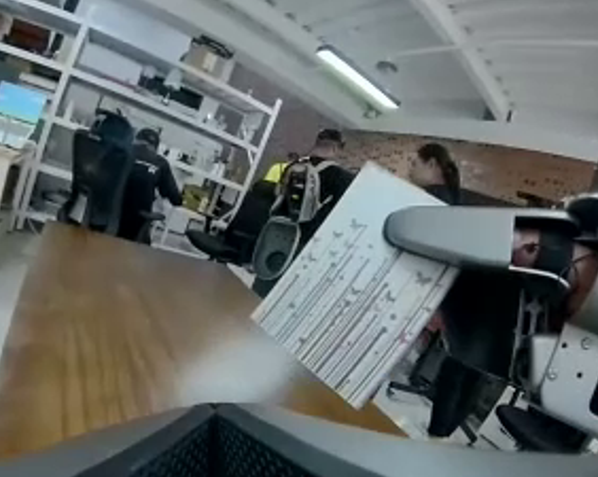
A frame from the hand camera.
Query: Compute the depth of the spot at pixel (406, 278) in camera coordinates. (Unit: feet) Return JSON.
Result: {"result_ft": 0.6}
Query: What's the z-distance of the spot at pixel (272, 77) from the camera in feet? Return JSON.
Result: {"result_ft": 12.4}
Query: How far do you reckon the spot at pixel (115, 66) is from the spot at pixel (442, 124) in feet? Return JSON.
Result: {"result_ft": 13.2}
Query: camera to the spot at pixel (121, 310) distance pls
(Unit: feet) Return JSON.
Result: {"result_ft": 1.5}
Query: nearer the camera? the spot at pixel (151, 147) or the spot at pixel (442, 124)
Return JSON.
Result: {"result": "spot at pixel (151, 147)"}
